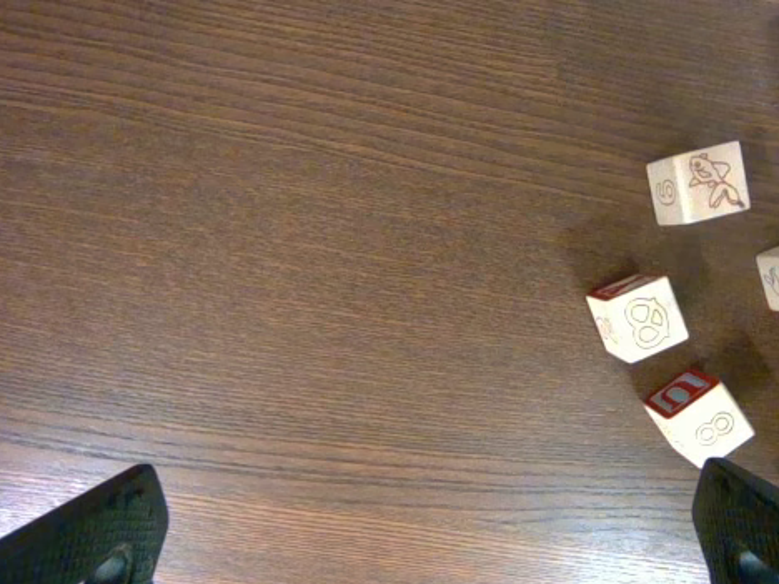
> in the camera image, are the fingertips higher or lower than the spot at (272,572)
Higher
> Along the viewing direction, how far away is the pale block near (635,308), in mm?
237 millimeters
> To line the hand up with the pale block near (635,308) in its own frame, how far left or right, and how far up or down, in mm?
Right: 88 millimeters, down: 35 millimeters
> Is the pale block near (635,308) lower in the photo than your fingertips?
No
